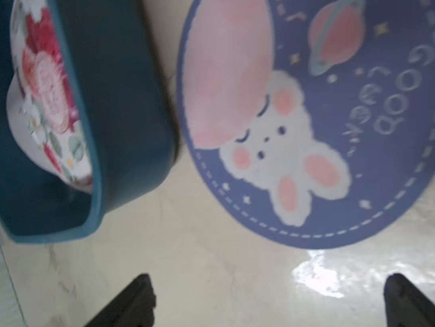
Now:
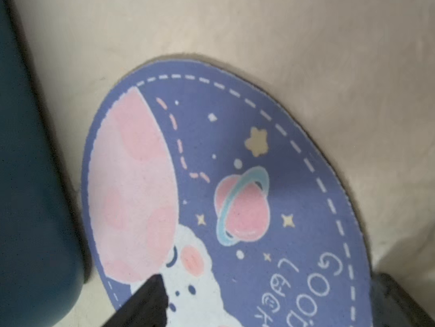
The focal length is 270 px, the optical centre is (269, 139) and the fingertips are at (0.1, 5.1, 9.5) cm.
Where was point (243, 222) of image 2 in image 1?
[337, 46]
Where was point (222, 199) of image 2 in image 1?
[317, 31]
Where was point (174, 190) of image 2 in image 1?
[270, 39]
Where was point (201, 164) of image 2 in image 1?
[298, 5]
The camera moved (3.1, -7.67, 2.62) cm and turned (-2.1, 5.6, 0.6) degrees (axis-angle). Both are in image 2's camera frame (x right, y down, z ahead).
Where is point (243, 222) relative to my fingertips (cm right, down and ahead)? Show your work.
Same point in image 1: (337, 46)
Lens distortion: small
Corrected for the turn = (337, 46) rotated by (2.1, -5.6, -0.6) degrees = (309, 36)
Parallax in y = 36 - 222 = -186 px
Pixels from centre = 36 - 139 = -103 px
Depth = (focal length × move down - pixels from centre × move ahead) / parallax = (270 × (-7.67) - (-103) × 2.62) / (-186) = (-2070.9 - (-269.86)) / (-186) = -1801.04 / (-186) = 9.7 cm
Right of the camera ≈ -0.9 cm
Down from the camera ≈ 2.8 cm
From the fingertips = (right, down, depth) - fingertips = (-0.9, 2.8, 9.7) - (0.1, 5.1, 9.5) = (-1.0, -2.3, 0.2) cm
Between the fingers? no
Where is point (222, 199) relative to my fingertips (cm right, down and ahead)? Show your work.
Same point in image 1: (317, 31)
Lens distortion: small
Corrected for the turn = (317, 31) rotated by (2.1, -5.6, -0.6) degrees = (290, 20)
Parallax in y = 20 - 199 = -179 px
Pixels from centre = 20 - 139 = -119 px
Depth = (focal length × move down - pixels from centre × move ahead) / parallax = (270 × (-7.67) - (-119) × 2.62) / (-179) = (-2070.9 - (-311.78)) / (-179) = -1759.12 / (-179) = 9.8 cm
Right of the camera ≈ -1.7 cm
Down from the camera ≈ 2.0 cm
From the fingertips = (right, down, depth) - fingertips = (-1.7, 2.0, 9.8) - (0.1, 5.1, 9.5) = (-1.8, -3.1, 0.3) cm
Between the fingers? no
